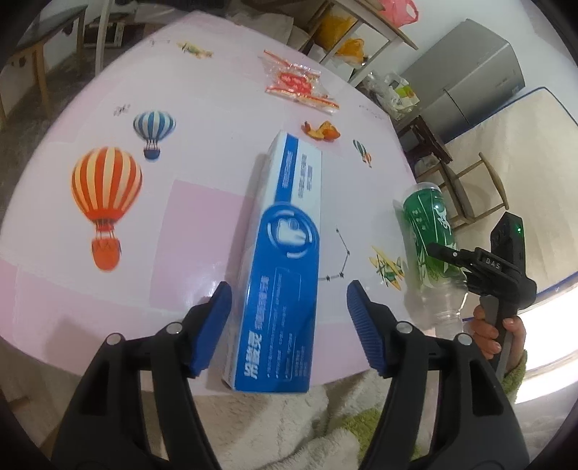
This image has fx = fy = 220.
Which is at a greater distance from the camera, pixel [257, 60] or pixel [410, 156]?
pixel [410, 156]
Any idea how far pixel [254, 131] is from pixel [322, 52]?
approximately 148.9 cm
In this photo, does pixel [364, 280] lie less than 31 cm from the point the shot was taken from?
yes
Find the real distance, not the image one, between pixel [461, 275] and pixel [365, 139].
approximately 28.0 cm
delta depth pixel [322, 52] vs pixel [365, 139]?
approximately 79.9 cm
Find the distance between pixel [254, 131] and the camera.
approximately 21.9 cm
Tell me the distance from the viewpoint to pixel [461, 275].
approximately 20.9 cm
